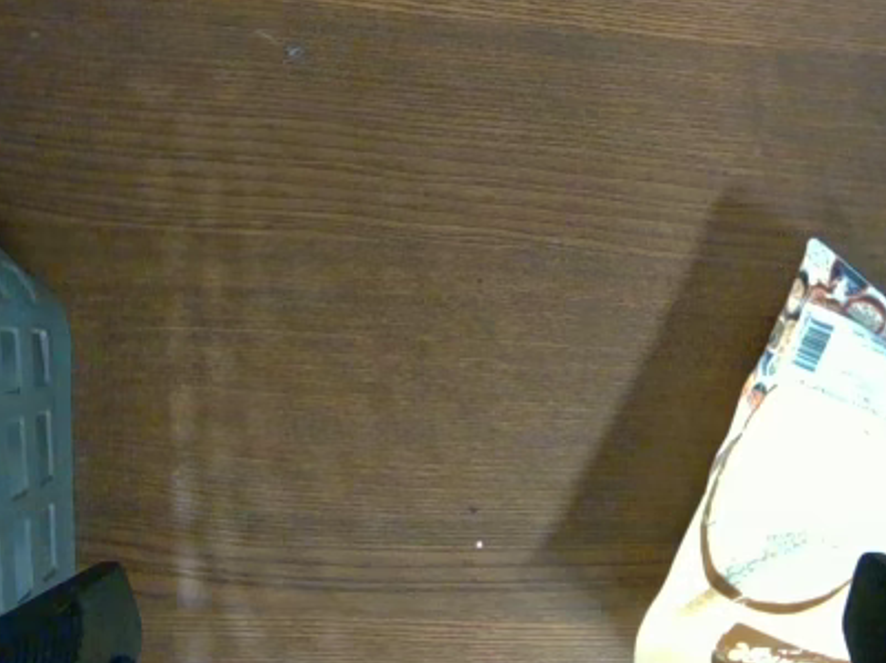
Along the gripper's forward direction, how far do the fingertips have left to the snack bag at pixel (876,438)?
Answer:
19.5 centimeters.
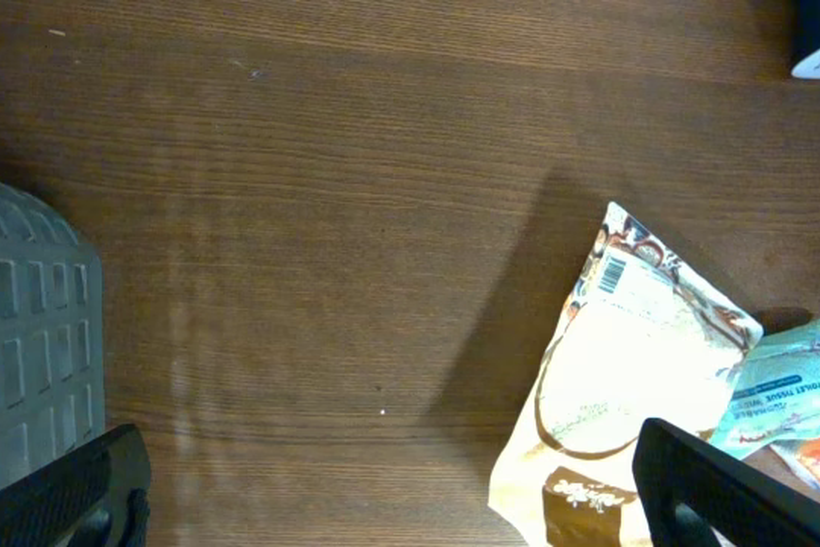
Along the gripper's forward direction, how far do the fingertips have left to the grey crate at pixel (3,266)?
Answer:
12.2 centimeters.
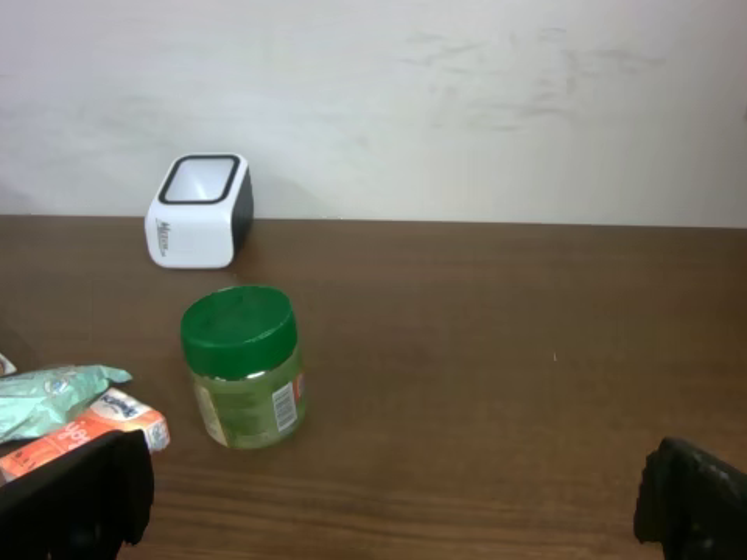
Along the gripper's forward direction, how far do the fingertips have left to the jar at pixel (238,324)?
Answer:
18.0 centimeters.
